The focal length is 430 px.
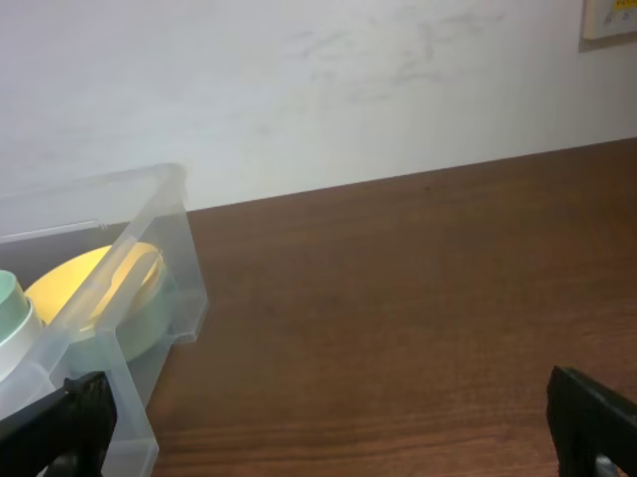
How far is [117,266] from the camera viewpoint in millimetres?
256

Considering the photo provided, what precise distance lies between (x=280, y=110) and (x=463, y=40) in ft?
0.795

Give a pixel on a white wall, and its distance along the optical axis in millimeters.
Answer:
(299, 80), 545 millimeters

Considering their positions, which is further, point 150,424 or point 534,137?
point 534,137

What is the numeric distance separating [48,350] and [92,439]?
0.140m

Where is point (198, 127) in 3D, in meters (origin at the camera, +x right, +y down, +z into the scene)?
(-0.161, -0.149, 0.579)

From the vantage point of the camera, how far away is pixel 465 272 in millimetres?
398

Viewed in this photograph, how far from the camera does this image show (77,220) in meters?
0.404

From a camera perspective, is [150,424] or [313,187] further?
[313,187]

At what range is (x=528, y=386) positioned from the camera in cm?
28.2

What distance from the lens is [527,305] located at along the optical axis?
347 mm

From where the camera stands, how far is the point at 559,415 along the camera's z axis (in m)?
0.085

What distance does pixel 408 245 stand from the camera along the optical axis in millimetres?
456

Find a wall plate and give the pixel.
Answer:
(636,17)

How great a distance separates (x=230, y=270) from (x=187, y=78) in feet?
0.848

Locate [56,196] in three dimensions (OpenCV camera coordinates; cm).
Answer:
(-24.0, -3.8, 39.3)

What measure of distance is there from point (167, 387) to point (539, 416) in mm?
268

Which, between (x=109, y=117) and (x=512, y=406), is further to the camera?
(x=109, y=117)

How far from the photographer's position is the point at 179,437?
29.9 centimetres
